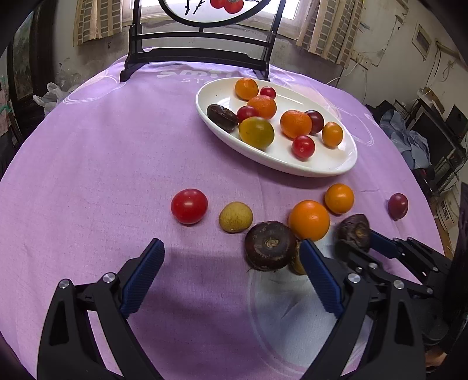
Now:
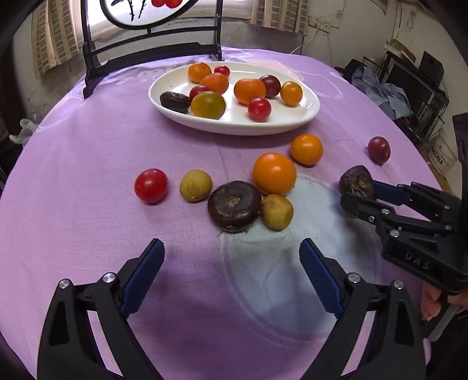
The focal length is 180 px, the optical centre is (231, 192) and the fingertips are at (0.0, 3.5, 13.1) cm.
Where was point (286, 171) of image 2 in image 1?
[322, 222]
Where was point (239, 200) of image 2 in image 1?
[277, 243]
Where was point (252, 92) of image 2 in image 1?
[299, 128]
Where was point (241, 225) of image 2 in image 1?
[275, 267]
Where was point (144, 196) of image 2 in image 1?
[182, 217]
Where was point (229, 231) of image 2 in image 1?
[261, 269]
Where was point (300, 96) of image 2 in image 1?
[340, 139]
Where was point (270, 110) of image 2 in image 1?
[313, 151]
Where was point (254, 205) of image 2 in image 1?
[290, 250]
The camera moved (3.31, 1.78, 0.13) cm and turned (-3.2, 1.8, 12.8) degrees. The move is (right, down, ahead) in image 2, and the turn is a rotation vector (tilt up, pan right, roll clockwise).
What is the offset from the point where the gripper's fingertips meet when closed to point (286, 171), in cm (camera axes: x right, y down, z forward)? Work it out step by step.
In image 1: (322, 222)
Lens distortion: too large to triangulate
Depth by eye ≈ 14.4 cm
Right of the camera ≈ 4.6 cm
Down from the camera ≈ -1.8 cm
From the fingertips = (right, down, depth) - fingertips = (4.6, -1.8, 14.4) - (0.0, 3.5, 13.1) = (4.6, -5.3, 1.3) cm
Between the fingers? no
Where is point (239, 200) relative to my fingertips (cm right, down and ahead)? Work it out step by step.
In image 1: (277, 243)
Lens distortion: too large to triangulate
Depth by eye ≈ 13.6 cm
Right of the camera = (x - centre x) * depth / focal length = (239 - 231) * 13.6 / 180 = 0.6 cm
Down from the camera = (y - centre y) * depth / focal length = (200 - 192) * 13.6 / 180 = 0.6 cm
From the fingertips = (right, down, depth) - fingertips = (0.6, 0.6, 13.6) - (0.0, 3.5, 13.1) = (0.6, -2.9, 0.5) cm
Between the fingers? no
